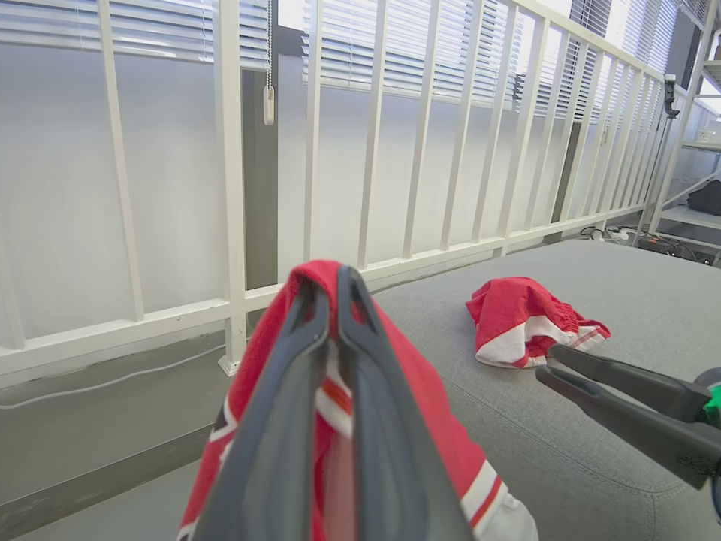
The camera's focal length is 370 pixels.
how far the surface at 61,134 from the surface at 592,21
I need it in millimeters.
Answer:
2309 millimeters
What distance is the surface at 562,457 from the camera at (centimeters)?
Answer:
41.5 centimeters
